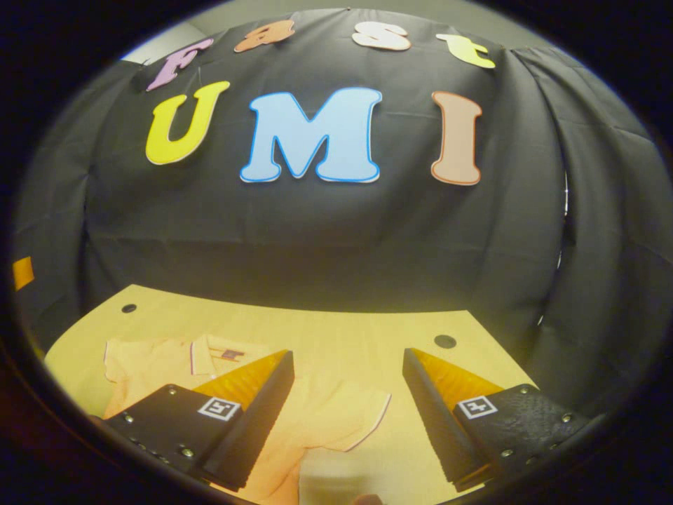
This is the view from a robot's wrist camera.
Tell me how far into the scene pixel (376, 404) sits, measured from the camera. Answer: 266 millimetres.
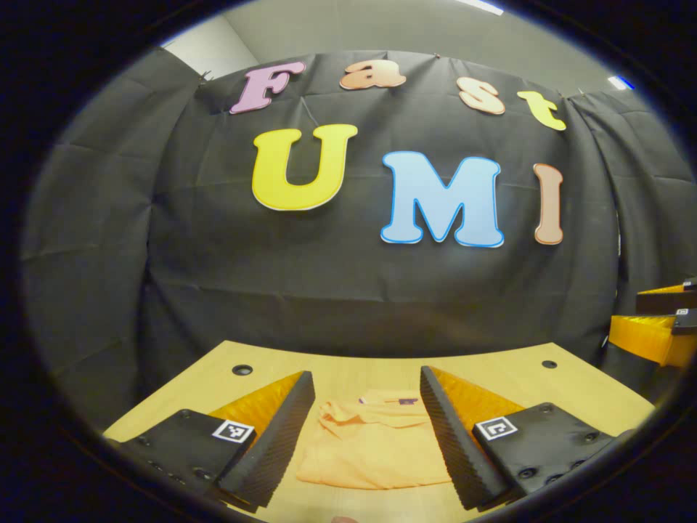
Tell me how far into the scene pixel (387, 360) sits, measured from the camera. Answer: 597 millimetres.
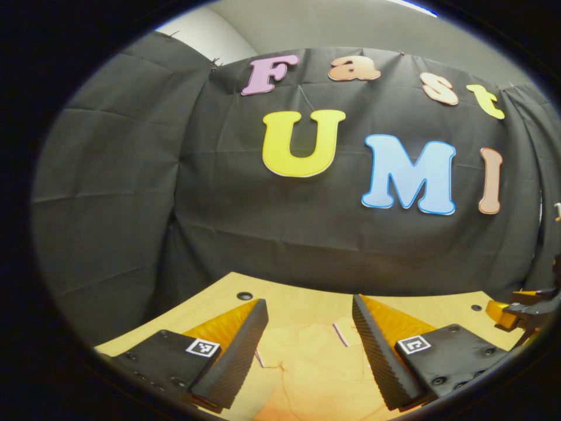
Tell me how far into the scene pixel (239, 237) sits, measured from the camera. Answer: 813 millimetres.
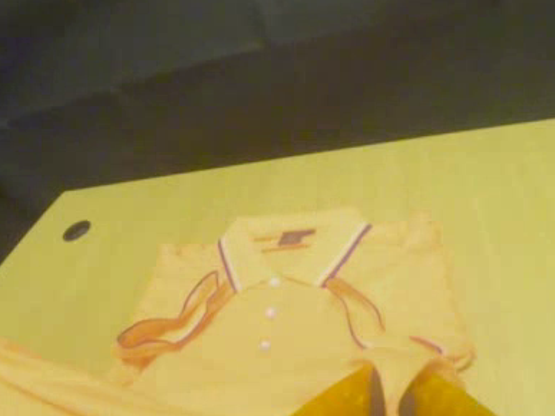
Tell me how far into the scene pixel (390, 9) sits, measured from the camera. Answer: 541 millimetres.
